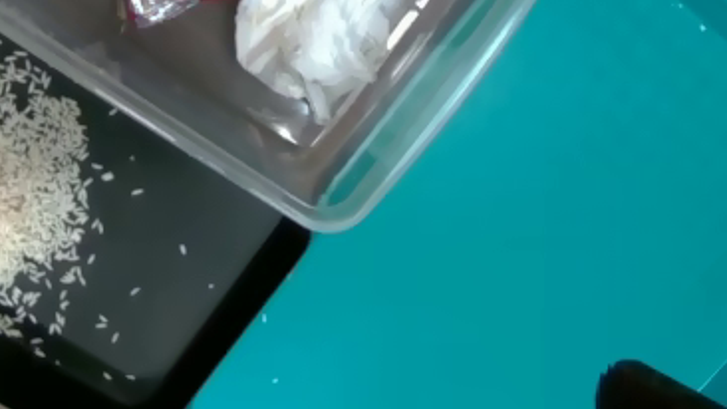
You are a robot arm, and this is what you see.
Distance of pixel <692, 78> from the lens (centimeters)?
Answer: 39.2 cm
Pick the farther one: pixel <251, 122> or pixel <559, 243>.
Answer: pixel <559, 243>
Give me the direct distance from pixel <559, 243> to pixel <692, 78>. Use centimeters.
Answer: 12.2 cm
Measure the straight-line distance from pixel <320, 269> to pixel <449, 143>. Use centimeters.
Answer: 10.5 cm
